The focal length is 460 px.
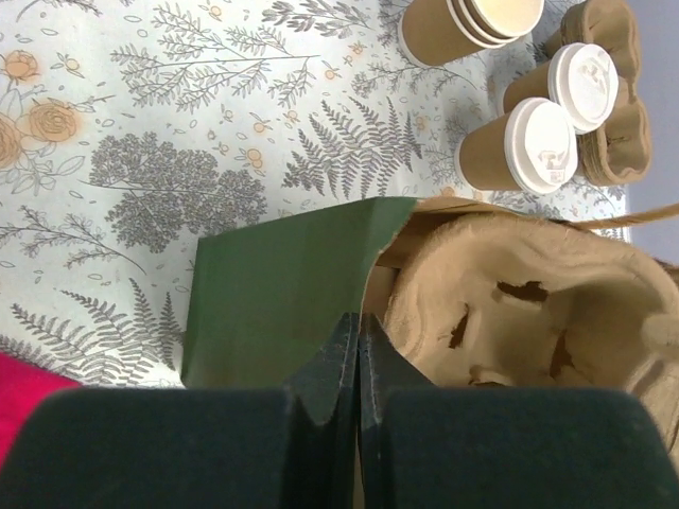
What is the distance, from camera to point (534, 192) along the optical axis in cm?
41.8

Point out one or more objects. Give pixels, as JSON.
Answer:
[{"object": "green wall", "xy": [277, 287]}]

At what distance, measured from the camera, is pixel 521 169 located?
40.5 centimetres

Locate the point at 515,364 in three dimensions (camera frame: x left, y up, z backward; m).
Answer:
(-0.078, -0.049, -0.196)

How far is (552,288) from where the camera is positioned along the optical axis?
0.559 ft

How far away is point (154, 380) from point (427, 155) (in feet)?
1.077

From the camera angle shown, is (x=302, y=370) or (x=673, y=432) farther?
(x=673, y=432)

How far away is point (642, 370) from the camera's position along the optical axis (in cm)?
15.5

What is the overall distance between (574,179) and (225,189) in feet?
1.492

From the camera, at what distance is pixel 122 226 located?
345mm

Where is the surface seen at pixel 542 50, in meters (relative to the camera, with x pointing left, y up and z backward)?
(-0.255, 0.256, -0.555)

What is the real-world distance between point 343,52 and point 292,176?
13.1 cm

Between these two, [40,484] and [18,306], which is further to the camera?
[18,306]

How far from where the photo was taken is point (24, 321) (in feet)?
1.044

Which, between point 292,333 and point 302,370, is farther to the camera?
point 292,333

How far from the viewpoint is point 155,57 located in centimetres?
35.6

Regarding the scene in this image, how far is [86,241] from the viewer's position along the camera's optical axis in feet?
1.098

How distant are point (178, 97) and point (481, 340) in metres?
0.298
